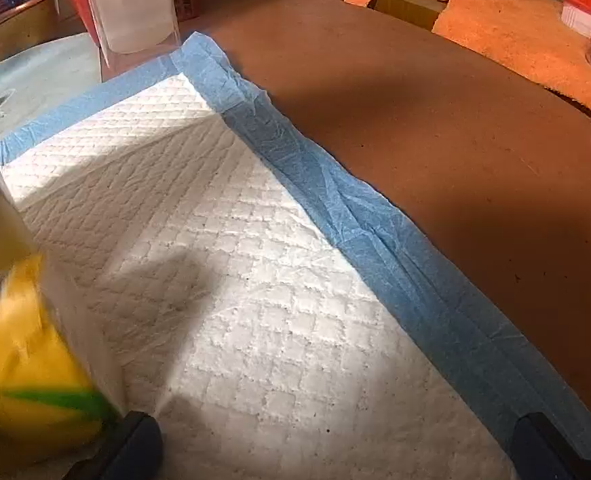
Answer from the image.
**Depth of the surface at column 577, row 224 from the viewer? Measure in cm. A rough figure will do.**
About 15 centimetres.

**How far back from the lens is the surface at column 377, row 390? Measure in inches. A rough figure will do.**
Looks like 4 inches.

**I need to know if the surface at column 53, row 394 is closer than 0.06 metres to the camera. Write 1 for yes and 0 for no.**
0

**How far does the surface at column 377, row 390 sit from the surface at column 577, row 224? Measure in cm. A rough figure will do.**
I'd say 12 centimetres.

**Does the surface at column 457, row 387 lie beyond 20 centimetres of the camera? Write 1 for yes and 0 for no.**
0

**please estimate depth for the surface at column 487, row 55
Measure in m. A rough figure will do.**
Around 0.30 metres.

